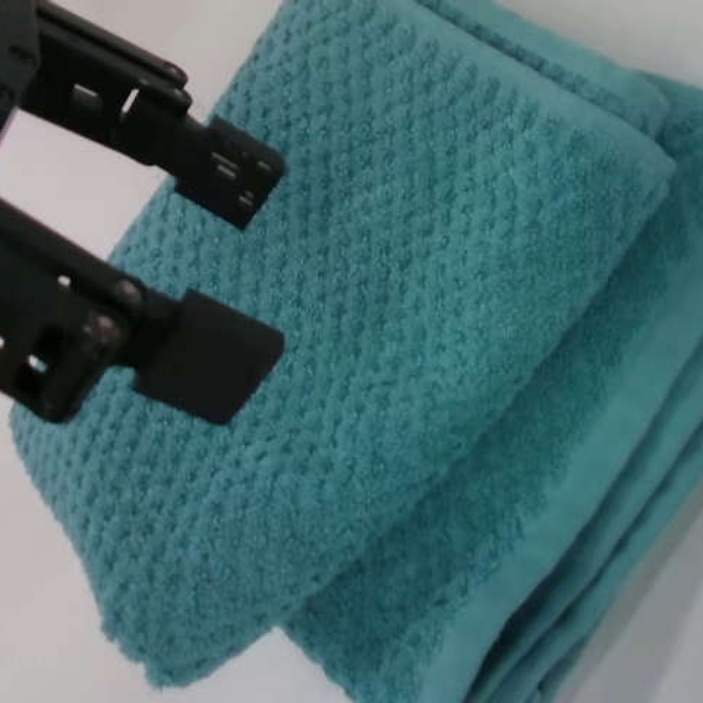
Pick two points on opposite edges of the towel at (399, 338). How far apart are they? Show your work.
Real size ≈ 13.5 cm
Edge pixels: (245, 233), (669, 522)
Size in pixels = √((669 − 245)² + (522 − 233)²) = 513 px
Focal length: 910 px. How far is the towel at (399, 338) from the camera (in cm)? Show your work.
Depth = focal length × real size ÷ size in pixels = 910 × 13.5 ÷ 513 = 23.9 cm
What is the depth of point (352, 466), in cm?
23.2
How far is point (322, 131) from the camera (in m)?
0.25
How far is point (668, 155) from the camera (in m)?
0.25
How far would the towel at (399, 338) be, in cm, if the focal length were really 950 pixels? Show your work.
Depth = focal length × real size ÷ size in pixels = 950 × 13.5 ÷ 513 = 25.0 cm
